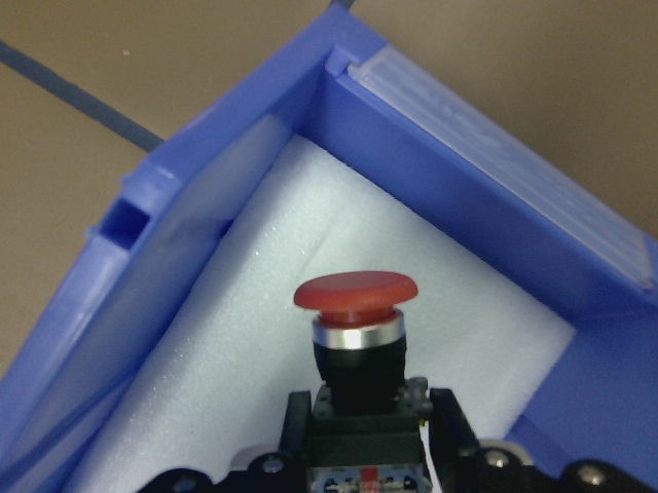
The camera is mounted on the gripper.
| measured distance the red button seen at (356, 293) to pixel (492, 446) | 2 in |
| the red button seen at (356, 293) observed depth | 6 in |
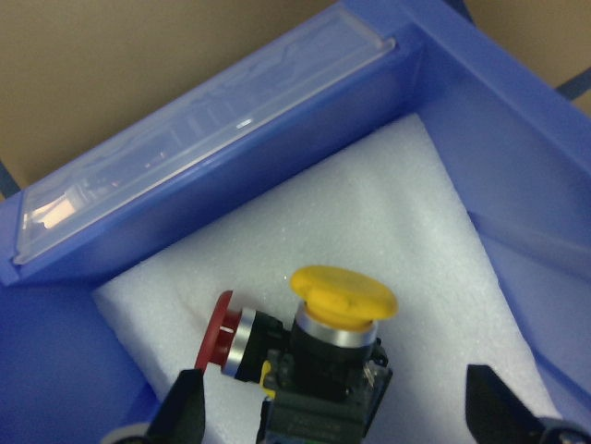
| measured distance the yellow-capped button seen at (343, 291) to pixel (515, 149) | 3 in |
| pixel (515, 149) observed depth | 5 in |
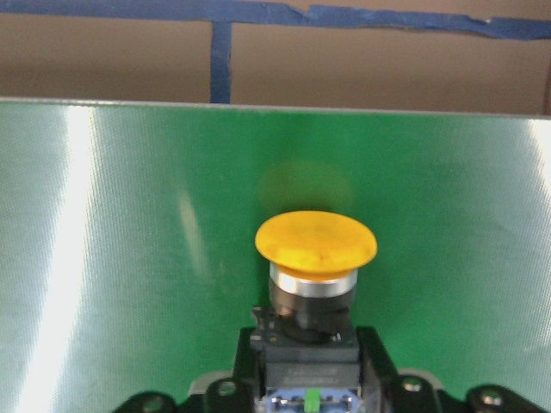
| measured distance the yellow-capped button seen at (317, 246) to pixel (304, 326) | 1 in |
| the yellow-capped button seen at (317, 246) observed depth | 5 in |
